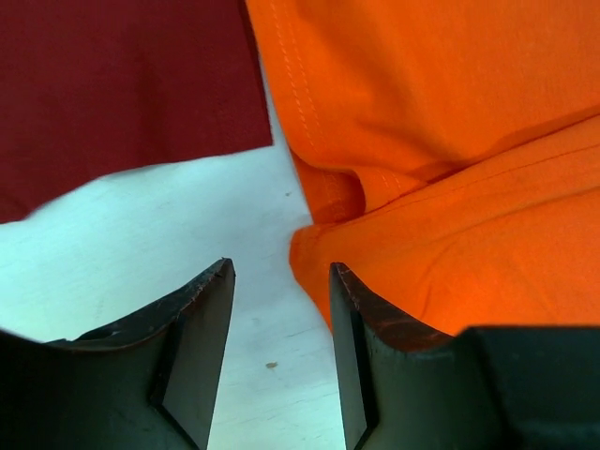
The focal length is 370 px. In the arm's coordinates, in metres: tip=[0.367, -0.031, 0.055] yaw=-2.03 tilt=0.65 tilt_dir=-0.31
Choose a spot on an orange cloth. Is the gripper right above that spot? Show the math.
Orange cloth: at (441, 121)
Spot straight below the gripper: (292, 241)
Error right in the image ≈ 0.066 m
Error up in the image ≈ 0.060 m
Image right, in the arm's axes = (cos(yaw), sin(yaw)) = (cos(-2.03), sin(-2.03)) = (-0.443, -0.896)
Image up, in the arm's axes = (-sin(yaw), cos(yaw)) = (0.896, -0.443)
Move = error right * image right + error up * image up = 0.066 * (-0.443, -0.896) + 0.060 * (0.896, -0.443) = (0.025, -0.086) m
Target = tip + move = (0.367, -0.031) + (0.025, -0.086) = (0.392, -0.117) m
Length of the move = sqrt(0.025^2 + (-0.086)^2) = 0.090 m
Lined up (within 0.02 m)? 0.090 >= 0.02, so no
